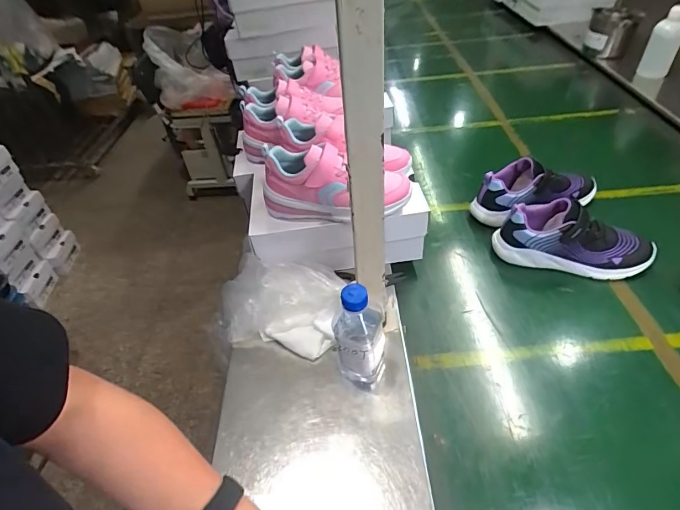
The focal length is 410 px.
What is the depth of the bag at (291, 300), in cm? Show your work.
Opposite edges: (223, 288), (337, 310)
Real span across the view ≈ 18.1 cm
Span in pixels = √((337 − 223)² + (310 − 288)²) = 116 px
Depth = focal length × real span / span in pixels = 410 × 18.1 / 116 = 64.0 cm
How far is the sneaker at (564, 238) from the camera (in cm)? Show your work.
Opposite edges: (495, 230), (655, 258)
Real span across the view ≈ 28.3 cm
Span in pixels = √((655 − 495)² + (258 − 230)²) = 162 px
Depth = focal length × real span / span in pixels = 410 × 28.3 / 162 = 71.6 cm
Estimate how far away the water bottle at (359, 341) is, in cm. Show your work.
Opposite edges: (354, 282), (365, 387)
Real span across the view ≈ 13.9 cm
Span in pixels = √((365 − 354)² + (387 − 282)²) = 106 px
Depth = focal length × real span / span in pixels = 410 × 13.9 / 106 = 53.8 cm
